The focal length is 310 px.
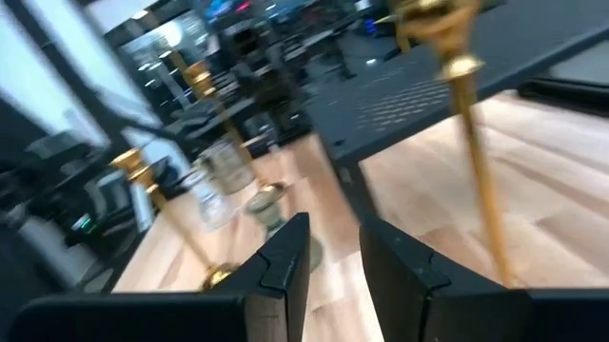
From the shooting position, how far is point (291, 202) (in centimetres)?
48.2

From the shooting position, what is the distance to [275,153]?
2.284 ft

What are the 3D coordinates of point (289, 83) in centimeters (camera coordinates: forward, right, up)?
(72.7, -4.6, 21.2)

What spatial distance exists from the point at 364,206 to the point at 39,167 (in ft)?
2.81

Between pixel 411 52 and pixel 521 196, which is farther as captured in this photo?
pixel 411 52

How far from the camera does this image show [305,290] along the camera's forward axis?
88 mm

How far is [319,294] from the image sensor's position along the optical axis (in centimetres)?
30.6

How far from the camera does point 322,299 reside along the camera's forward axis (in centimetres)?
30.0

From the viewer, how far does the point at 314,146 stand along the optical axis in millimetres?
632

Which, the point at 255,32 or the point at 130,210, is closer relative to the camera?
the point at 255,32

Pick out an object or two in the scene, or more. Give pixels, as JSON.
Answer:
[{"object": "brass stem", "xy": [476, 171]}]

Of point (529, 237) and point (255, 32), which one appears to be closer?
point (529, 237)

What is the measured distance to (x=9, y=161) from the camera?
2.304 ft

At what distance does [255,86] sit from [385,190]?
433mm

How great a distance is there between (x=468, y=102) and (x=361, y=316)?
0.22 metres

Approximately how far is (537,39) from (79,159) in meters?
0.94

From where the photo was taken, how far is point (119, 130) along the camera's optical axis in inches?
27.07

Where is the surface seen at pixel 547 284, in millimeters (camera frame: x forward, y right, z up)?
(224, 174, -82)
